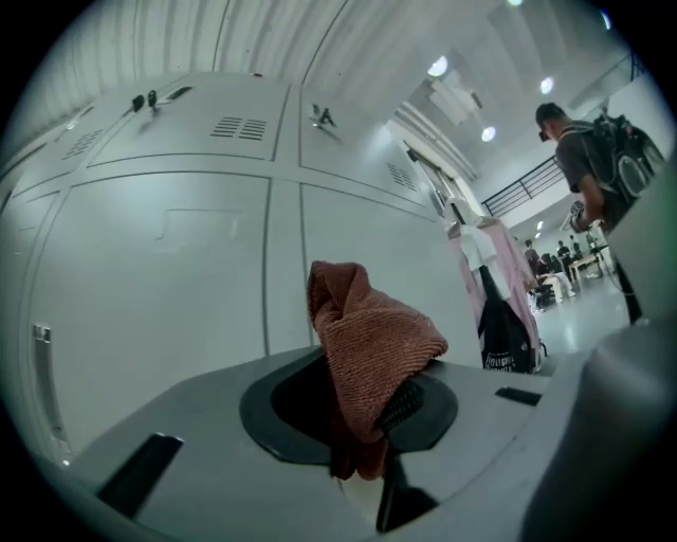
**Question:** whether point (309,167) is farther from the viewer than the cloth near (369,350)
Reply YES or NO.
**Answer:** YES

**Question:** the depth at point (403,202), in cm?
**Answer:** 23.9 centimetres

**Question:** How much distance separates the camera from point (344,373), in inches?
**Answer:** 2.9 inches

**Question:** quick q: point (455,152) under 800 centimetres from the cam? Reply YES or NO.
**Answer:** YES

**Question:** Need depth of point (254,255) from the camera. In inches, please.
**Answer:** 4.0 inches

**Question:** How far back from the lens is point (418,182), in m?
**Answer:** 0.316 metres

